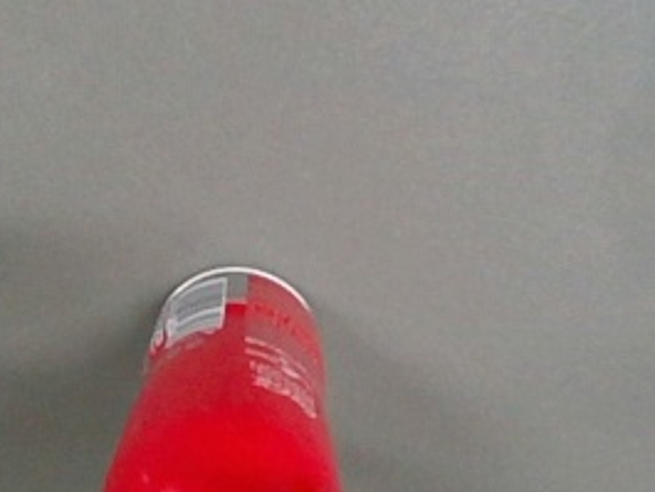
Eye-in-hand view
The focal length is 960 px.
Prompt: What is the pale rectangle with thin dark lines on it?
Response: A barcode

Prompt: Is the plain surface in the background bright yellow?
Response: No, it's grey.

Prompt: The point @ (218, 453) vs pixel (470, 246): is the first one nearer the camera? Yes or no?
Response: yes

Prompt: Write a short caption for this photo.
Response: A red can with a barcode label against a plain grey surface.

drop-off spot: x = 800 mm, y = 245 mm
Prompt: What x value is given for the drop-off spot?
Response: 800 mm

